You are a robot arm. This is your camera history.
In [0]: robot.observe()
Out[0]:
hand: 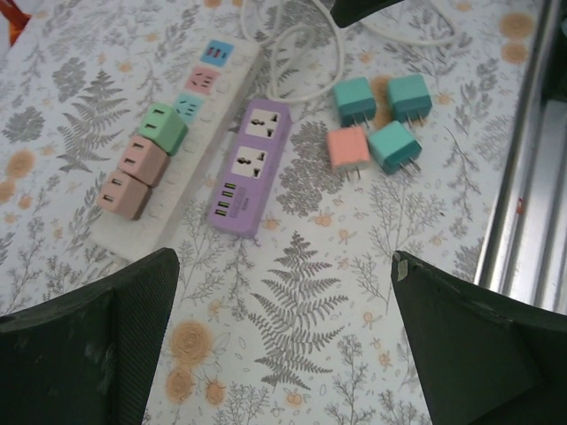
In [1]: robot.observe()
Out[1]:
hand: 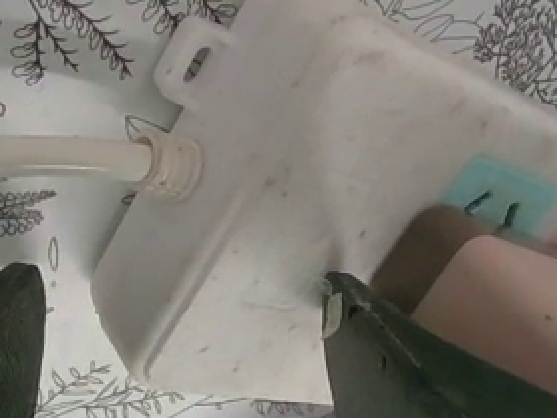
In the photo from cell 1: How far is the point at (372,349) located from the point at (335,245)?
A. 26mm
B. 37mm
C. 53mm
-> B
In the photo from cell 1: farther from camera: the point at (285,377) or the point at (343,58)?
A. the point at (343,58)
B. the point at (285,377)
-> B
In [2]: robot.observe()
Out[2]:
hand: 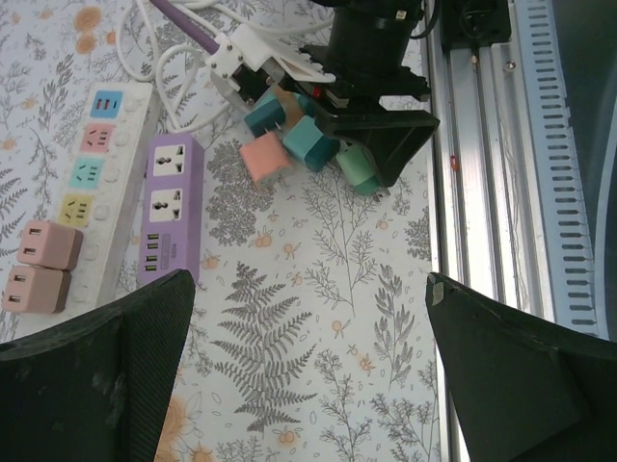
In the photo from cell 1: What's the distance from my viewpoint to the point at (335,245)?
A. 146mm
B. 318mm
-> A
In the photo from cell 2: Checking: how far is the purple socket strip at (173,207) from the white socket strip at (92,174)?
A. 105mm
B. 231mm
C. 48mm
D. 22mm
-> A
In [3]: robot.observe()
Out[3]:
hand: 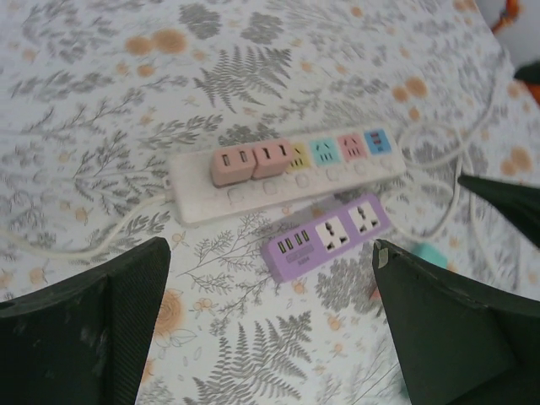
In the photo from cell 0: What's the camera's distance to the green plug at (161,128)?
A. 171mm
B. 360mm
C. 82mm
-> B
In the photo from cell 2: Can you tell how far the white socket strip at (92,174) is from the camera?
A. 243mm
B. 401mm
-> B
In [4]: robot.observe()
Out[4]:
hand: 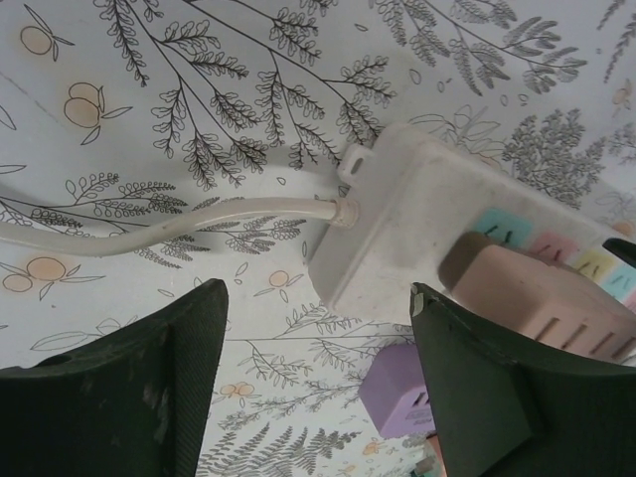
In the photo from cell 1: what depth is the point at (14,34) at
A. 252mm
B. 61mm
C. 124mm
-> C
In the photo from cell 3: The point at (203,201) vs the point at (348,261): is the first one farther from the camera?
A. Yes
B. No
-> B
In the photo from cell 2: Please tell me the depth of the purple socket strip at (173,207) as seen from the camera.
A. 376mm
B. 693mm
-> A
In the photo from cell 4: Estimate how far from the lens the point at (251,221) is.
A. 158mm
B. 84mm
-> A
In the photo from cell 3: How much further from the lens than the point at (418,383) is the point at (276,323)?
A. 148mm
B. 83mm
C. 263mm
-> C
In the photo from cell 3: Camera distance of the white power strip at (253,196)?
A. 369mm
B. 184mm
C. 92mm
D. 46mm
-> A
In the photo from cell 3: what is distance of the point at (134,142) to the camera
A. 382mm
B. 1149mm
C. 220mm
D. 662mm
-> A
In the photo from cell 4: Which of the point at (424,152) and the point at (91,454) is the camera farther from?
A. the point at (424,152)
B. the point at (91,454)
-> A
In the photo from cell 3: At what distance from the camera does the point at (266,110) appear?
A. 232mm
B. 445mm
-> B
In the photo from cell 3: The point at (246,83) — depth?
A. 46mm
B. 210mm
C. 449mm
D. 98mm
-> C
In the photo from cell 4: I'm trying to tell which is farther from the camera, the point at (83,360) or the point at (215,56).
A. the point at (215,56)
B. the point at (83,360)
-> A
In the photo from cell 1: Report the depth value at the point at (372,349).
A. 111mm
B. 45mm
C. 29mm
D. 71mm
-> A
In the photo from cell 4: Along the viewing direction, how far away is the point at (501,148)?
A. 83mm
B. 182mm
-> B
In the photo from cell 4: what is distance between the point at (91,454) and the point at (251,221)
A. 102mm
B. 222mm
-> A
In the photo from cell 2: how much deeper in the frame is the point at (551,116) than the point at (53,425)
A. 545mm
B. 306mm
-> B
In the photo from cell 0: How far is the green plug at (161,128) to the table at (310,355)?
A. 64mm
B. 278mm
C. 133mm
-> B
